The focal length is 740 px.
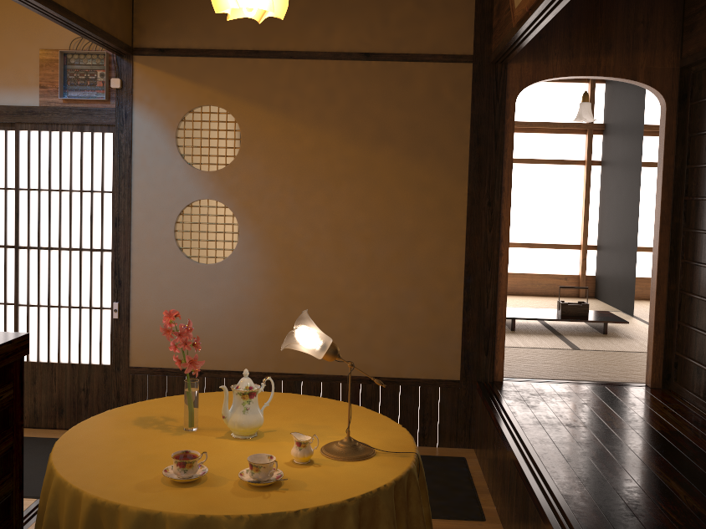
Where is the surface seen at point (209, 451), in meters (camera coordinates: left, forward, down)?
(0.50, 2.62, 0.66)

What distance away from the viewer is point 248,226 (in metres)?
4.72

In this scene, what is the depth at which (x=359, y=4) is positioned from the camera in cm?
456

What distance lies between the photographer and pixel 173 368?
15.8 feet

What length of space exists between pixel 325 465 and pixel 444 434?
2407 mm

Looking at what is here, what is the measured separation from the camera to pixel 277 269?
4741 millimetres

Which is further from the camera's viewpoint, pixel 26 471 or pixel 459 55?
pixel 459 55

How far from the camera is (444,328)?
474cm

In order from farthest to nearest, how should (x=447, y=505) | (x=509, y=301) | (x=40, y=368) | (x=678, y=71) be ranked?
(x=509, y=301)
(x=40, y=368)
(x=678, y=71)
(x=447, y=505)

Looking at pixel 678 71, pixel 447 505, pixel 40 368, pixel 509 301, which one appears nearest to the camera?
pixel 447 505

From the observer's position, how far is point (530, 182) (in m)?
13.0

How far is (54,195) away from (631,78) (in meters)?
4.86

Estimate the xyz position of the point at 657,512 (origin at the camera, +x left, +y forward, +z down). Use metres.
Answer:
(-1.15, 2.87, 0.94)

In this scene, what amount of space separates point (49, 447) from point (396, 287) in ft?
7.71

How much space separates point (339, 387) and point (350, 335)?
0.34m

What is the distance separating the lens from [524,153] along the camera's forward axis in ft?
42.5

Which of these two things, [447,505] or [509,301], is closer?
[447,505]

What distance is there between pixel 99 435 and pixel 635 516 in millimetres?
2017

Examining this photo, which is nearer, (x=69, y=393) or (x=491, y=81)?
(x=491, y=81)

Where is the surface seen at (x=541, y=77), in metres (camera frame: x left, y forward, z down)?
(-1.17, 4.57, -1.16)

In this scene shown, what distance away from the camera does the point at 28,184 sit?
15.6 ft

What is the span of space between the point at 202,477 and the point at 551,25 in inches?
137

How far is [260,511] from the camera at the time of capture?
7.09 feet
